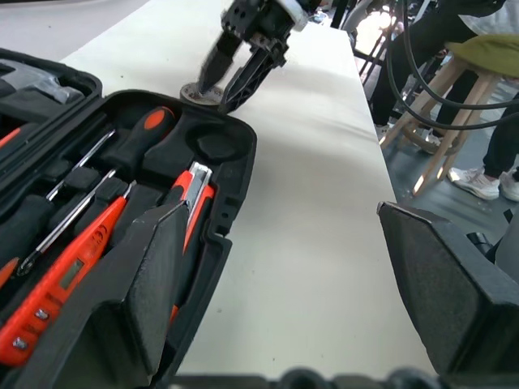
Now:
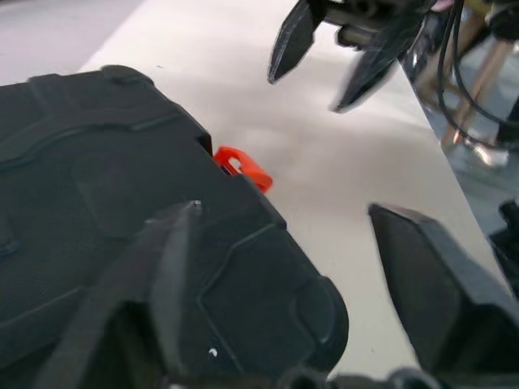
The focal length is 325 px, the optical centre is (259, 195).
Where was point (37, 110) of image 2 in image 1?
out of view
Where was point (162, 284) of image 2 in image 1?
on the gripper
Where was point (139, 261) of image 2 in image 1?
on the gripper
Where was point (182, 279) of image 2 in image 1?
on the gripper
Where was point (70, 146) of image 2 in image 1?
out of view
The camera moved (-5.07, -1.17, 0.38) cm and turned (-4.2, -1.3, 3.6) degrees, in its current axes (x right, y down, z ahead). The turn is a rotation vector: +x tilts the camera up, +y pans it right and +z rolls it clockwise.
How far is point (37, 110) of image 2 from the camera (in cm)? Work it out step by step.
Same point in image 1: out of view, so can't triangulate
Depth ≈ 18.6 cm
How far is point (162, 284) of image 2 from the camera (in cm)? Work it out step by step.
Same point in image 1: it moves with the camera, so can't triangulate
Depth ≈ 6.7 cm
